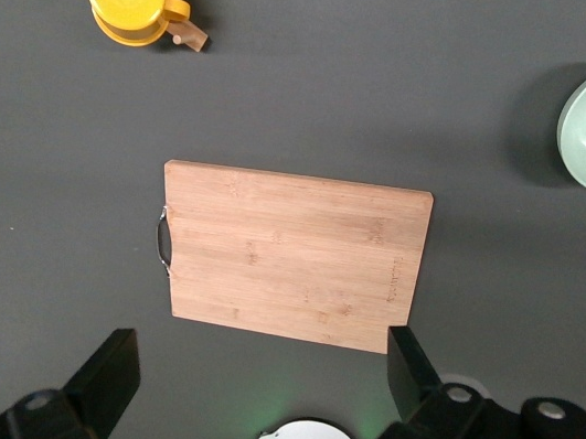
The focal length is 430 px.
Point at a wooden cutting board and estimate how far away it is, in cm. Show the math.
Pixel: (301, 257)
Edges: (171, 240), (416, 274)
Apparent size = sqrt((416 - 171)**2 + (274 - 240)**2) = 247 px
Physical size ~ 32.3 cm
Distance = focal length * physical size / apparent size = 430 * 32.3 / 247 = 56.2 cm
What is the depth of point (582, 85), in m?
0.407
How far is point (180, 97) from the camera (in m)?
0.517
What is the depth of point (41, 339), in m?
0.707
